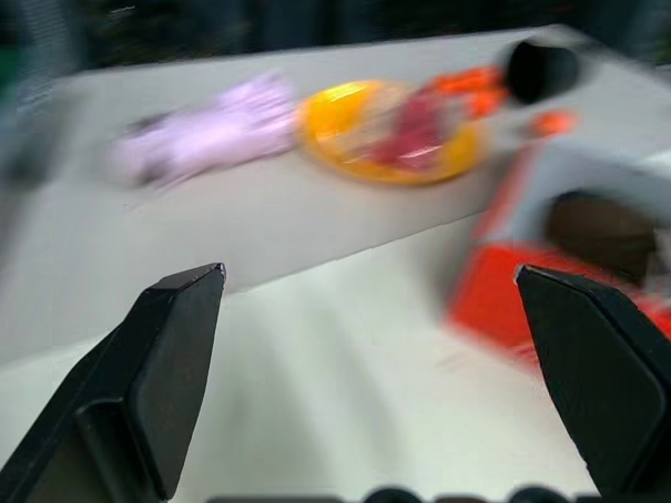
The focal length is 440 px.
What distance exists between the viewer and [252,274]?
31.2 cm

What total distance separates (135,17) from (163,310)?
3.097 ft

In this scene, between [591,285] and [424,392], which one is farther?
[424,392]

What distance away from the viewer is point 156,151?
355 mm

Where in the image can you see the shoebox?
(494, 293)

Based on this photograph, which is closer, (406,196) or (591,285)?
(591,285)

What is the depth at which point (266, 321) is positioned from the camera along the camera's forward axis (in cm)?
28.2

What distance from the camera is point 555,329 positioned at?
89 mm

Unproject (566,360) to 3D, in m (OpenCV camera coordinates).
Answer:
(0.045, 0.021, 0.084)

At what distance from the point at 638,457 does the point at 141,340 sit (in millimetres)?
77

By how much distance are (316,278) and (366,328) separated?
0.177 feet

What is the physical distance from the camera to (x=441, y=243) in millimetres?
351

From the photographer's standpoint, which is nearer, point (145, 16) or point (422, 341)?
point (422, 341)

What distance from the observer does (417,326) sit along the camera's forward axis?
291mm

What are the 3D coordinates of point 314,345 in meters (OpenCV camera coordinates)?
(-0.013, 0.058, 0.273)

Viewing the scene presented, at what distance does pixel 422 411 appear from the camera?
0.810 ft

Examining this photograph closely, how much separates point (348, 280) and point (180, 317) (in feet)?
0.79

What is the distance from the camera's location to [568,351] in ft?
0.27
